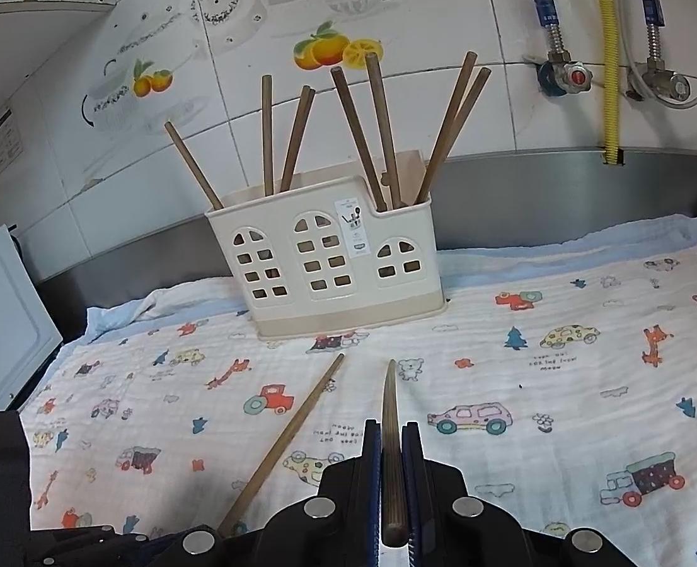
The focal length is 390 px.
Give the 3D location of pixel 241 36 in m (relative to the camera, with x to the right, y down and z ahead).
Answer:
(-0.134, -0.301, 0.387)

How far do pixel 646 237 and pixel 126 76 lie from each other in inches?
27.86

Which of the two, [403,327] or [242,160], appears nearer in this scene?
[403,327]

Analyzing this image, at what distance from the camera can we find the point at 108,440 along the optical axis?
30.6 cm

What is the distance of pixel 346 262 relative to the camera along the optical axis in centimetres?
33.2

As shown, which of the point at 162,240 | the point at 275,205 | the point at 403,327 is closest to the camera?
the point at 275,205

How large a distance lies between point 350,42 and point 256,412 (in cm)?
39.4

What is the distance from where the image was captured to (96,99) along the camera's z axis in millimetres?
432

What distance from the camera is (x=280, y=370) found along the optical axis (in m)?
0.337

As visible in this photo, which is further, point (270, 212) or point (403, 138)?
point (403, 138)

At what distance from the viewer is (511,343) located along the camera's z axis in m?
0.289

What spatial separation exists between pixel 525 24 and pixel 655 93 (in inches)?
6.69

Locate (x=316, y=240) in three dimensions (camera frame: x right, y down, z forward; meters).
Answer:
(-0.027, -0.036, 0.324)

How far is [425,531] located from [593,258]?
1.331 feet

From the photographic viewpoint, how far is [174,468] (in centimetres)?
25.8

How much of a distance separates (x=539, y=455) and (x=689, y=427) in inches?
4.30

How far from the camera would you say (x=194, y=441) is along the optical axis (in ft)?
0.919

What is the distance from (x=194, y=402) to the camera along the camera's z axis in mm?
325

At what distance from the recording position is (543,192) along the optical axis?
405 millimetres

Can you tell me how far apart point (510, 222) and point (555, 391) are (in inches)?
9.90

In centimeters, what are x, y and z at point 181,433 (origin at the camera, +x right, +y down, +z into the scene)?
(-14.6, 12.2, 29.2)

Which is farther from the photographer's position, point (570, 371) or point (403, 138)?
point (403, 138)

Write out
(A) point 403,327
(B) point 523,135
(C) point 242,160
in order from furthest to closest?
1. (C) point 242,160
2. (B) point 523,135
3. (A) point 403,327
